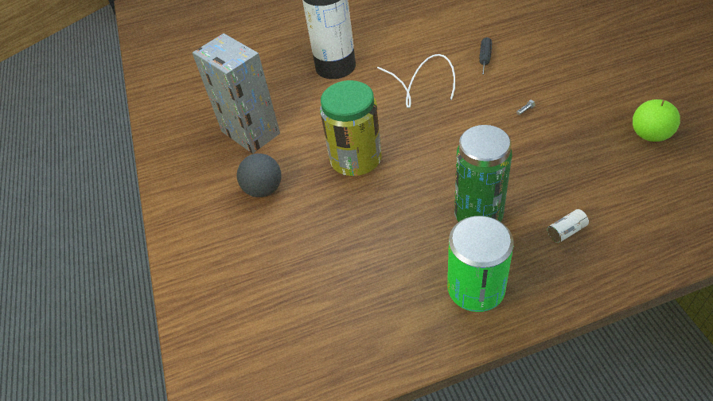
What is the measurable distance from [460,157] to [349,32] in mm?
397

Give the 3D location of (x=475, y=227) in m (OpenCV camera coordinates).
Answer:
(0.140, 0.032, 0.697)

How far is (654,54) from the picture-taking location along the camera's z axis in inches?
40.73

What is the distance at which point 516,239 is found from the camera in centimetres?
81.4

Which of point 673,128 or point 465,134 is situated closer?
point 465,134

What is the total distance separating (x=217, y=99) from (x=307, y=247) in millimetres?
289

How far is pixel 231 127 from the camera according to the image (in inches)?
38.22

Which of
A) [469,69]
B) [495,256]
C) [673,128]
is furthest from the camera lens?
[469,69]

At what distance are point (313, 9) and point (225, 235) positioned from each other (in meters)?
0.40

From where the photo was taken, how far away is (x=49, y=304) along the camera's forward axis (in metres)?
1.94

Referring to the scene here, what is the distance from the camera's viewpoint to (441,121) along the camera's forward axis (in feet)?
3.21

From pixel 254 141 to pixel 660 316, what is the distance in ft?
4.41

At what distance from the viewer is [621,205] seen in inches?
32.77

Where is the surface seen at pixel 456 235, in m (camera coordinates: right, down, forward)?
(0.117, 0.041, 0.692)

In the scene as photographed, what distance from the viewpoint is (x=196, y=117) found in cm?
104.9

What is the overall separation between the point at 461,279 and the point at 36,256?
185.5 cm

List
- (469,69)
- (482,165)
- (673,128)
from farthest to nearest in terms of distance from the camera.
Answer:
(469,69) → (673,128) → (482,165)

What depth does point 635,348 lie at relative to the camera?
164.3 cm

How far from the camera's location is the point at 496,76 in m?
1.04

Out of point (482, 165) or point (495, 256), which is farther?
point (482, 165)

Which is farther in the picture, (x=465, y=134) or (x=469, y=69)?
(x=469, y=69)

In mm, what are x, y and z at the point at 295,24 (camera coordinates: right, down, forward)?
(-124, -360, 1207)

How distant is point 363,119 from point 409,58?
31.3 centimetres
